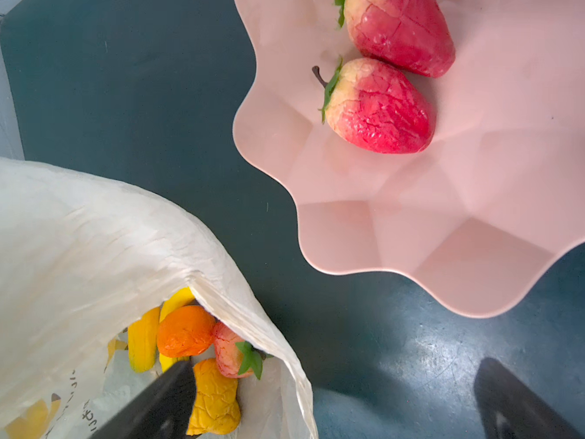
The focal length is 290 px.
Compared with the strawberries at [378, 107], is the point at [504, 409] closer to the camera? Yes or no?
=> Yes.
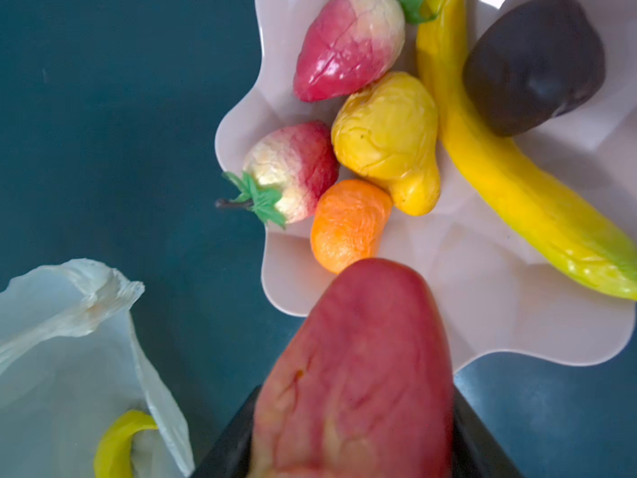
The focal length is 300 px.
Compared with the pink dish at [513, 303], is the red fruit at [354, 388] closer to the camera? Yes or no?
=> Yes.
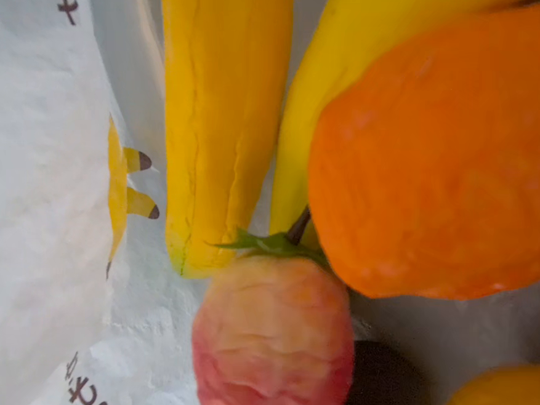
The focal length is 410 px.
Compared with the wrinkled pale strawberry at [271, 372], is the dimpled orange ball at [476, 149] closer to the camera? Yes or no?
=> Yes.
